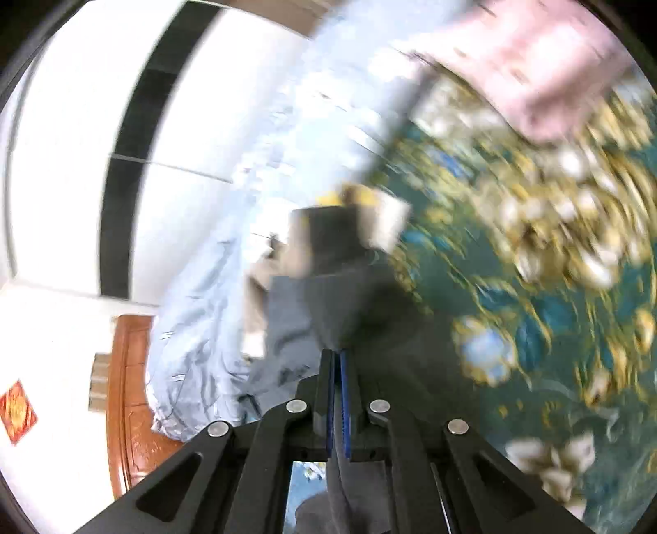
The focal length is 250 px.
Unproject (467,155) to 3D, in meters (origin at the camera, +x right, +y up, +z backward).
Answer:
(0.184, 0.177, -0.271)

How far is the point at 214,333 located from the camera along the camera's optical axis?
83.1cm

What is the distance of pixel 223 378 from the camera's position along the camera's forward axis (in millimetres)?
761

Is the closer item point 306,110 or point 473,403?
point 473,403

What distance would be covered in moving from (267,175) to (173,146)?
1060 millimetres

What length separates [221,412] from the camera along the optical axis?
0.829m

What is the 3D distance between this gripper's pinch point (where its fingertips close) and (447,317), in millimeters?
205

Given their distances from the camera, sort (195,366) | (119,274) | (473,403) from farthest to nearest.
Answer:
(119,274)
(195,366)
(473,403)

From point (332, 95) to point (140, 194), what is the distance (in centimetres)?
148.6

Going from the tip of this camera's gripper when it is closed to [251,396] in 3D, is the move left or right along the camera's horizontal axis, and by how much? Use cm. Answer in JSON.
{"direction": "left", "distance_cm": 17.9}

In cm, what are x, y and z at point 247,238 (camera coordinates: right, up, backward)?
(-23.5, 13.8, -67.6)

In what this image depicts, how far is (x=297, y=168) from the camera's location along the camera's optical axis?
51.1 centimetres

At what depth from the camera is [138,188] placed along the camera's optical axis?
47.31 inches

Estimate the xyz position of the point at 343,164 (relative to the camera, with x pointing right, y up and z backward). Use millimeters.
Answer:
(22, 219, -412)

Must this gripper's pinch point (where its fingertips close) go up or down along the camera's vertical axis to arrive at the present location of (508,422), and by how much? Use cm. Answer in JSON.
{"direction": "down", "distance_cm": 10.7}

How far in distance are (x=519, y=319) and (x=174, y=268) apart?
2.054 metres

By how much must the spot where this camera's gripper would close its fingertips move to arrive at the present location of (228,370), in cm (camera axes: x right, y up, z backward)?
(-33.5, -23.5, -61.3)

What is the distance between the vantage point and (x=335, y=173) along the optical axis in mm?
423

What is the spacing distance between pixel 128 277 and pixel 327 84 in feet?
6.459

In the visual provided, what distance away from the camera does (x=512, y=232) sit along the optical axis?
22.1 centimetres

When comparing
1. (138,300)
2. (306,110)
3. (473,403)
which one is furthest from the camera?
(138,300)

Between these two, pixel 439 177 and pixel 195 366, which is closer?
pixel 439 177

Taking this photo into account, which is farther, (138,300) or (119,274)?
(138,300)

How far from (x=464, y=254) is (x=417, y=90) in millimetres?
319

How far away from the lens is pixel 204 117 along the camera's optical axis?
3.724 feet

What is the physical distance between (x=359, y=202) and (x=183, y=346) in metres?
0.897

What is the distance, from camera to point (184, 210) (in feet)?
4.785
